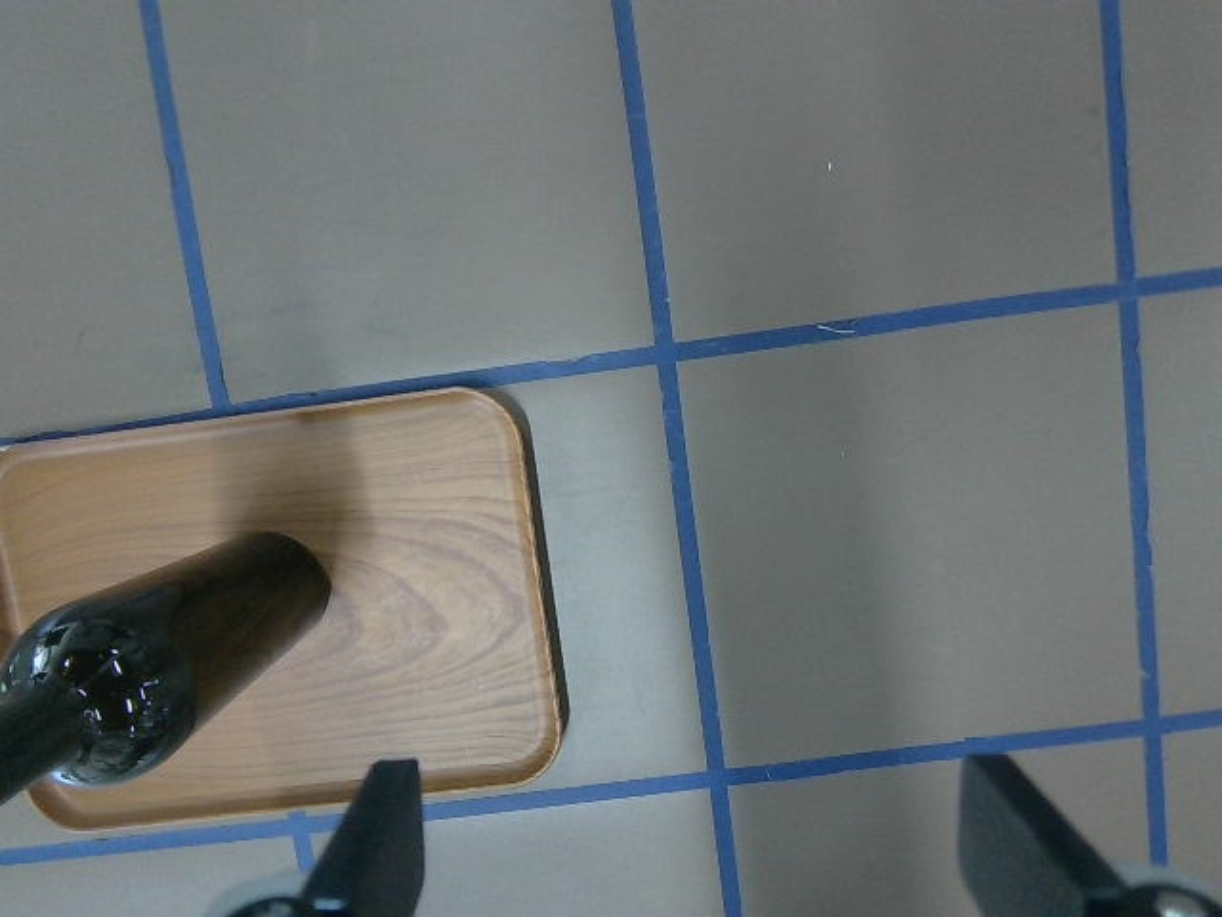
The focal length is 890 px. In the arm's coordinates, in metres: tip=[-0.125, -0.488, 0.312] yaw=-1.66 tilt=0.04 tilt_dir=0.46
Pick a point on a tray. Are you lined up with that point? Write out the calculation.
Tray: pixel (422, 574)
Going straight down, the gripper lands at: (657, 521)
Offset right in the picture ≈ -0.130 m
Offset up in the picture ≈ -0.027 m
Picture right, in the arm's axes = (cos(yaw), sin(yaw)) = (cos(-1.66), sin(-1.66)) = (-0.089, -0.996)
Picture up, in the arm's axes = (-sin(yaw), cos(yaw)) = (0.996, -0.089)
Move = offset right × picture right + offset up × picture up = -0.130 × (-0.089, -0.996) + (-0.027) × (0.996, -0.089) = (-0.015, 0.132) m
New position = tip + move = (-0.125, -0.488) + (-0.015, 0.132) = (-0.140, -0.356) m
Length of the move = √((-0.015)² + 0.132²) = 0.133 m
Lined up (within 0.02 m)? 0.133 ≥ 0.02, so no
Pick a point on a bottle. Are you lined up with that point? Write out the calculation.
Bottle: pixel (153, 648)
Going straight down, the gripper lands at: (657, 521)
Offset right in the picture ≈ -0.189 m
Offset up in the picture ≈ -0.021 m
Picture right, in the arm's axes = (cos(yaw), sin(yaw)) = (cos(-1.66), sin(-1.66)) = (-0.089, -0.996)
Picture up, in the arm's axes = (-sin(yaw), cos(yaw)) = (0.996, -0.089)
Move = offset right × picture right + offset up × picture up = -0.189 × (-0.089, -0.996) + (-0.021) × (0.996, -0.089) = (-0.004, 0.190) m
New position = tip + move = (-0.125, -0.488) + (-0.004, 0.190) = (-0.129, -0.298) m
Length of the move = √((-0.004)² + 0.190²) = 0.190 m
Lined up (within 0.02 m)? 0.190 ≥ 0.02, so no
